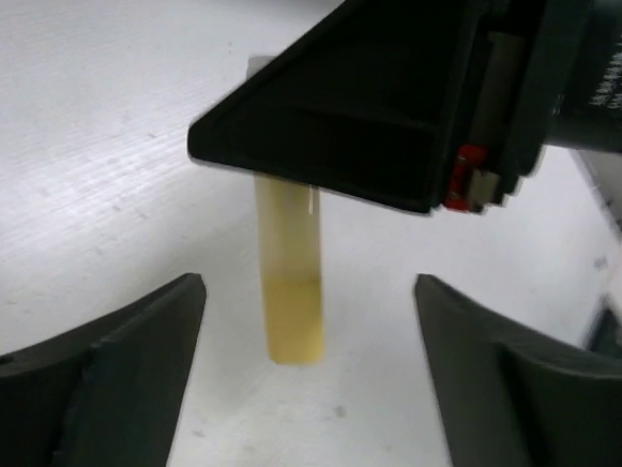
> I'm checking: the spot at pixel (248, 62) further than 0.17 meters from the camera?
Yes
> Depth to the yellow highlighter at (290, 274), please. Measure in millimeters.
The camera is 157 millimeters from the yellow highlighter at (290, 274).
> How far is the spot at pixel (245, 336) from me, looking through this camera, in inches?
That's 9.9 inches.
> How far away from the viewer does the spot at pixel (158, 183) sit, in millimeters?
Estimated at 246 millimeters.
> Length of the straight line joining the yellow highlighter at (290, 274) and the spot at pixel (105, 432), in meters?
0.084 meters or so.
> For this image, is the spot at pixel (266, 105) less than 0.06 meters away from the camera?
No
